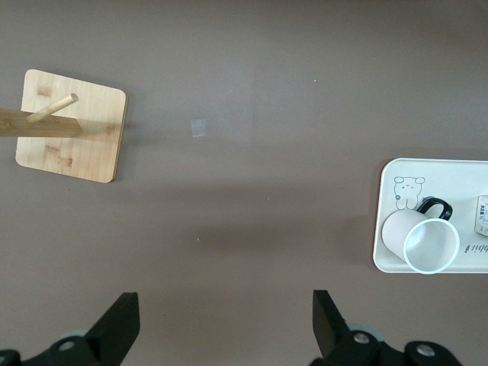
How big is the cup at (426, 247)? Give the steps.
Actual size ≈ 11.0 cm
Endpoints: (411, 210), (437, 272)
Size in the image = sqrt((437 - 411)^2 + (272 - 210)^2) = 67 px
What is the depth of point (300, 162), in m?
0.527
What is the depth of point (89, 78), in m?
0.484
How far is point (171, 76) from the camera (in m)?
0.492
